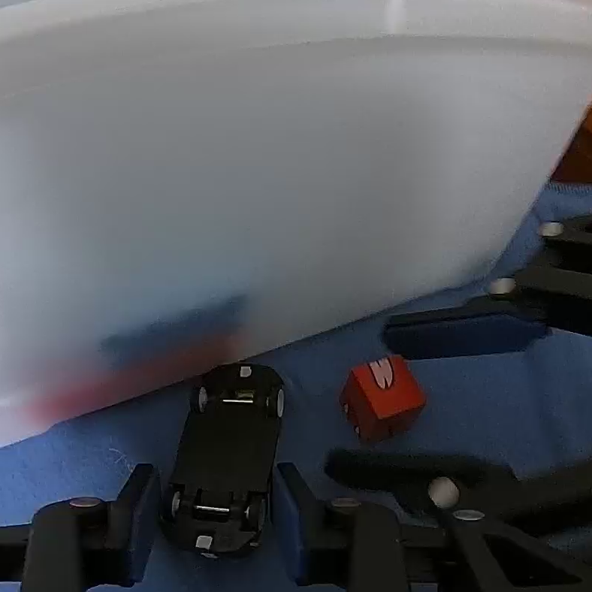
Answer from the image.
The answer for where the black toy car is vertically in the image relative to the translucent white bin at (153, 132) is down.
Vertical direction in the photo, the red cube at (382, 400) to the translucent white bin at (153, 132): up.
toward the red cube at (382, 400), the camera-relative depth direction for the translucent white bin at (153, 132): farther
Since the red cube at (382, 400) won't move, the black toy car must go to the right in the image to meet it.
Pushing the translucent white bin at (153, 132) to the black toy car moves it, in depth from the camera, farther
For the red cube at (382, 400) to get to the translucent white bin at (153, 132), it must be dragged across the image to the left.
